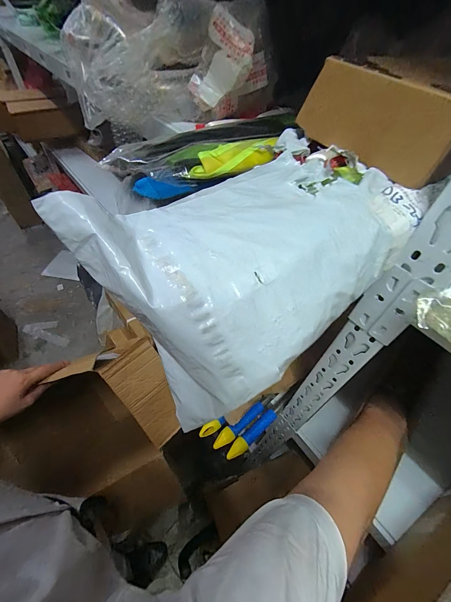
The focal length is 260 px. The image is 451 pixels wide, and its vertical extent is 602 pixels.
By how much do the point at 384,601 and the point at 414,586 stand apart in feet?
0.15

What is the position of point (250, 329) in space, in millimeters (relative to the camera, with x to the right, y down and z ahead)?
(15, 17, 156)

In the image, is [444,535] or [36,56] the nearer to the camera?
[444,535]

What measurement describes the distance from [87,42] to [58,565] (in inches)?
36.58

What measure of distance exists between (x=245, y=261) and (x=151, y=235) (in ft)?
0.20

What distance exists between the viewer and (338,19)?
1.482 ft

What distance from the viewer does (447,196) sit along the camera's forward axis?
204 mm

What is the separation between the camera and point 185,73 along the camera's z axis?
16.75 inches

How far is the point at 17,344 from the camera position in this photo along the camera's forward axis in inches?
75.89

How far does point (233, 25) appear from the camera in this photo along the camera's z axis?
397 mm

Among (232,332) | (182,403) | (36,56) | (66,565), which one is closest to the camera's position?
(232,332)

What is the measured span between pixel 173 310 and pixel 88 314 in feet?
7.30

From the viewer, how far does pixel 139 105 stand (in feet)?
1.39

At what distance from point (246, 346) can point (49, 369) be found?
1.913ft

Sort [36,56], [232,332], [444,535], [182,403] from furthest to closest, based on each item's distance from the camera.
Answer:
1. [36,56]
2. [444,535]
3. [182,403]
4. [232,332]

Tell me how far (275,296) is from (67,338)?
2.18 metres

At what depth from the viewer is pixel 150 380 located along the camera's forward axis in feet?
1.88

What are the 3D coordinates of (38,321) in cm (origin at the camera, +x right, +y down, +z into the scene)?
(-148.0, 16.3, 207.0)

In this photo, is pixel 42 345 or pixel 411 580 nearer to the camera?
pixel 411 580

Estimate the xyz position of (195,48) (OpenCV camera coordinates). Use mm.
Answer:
(-47, -398, 415)

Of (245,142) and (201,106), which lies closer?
(245,142)

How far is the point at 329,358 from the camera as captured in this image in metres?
0.40

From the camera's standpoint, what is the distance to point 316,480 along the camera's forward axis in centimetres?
33.6
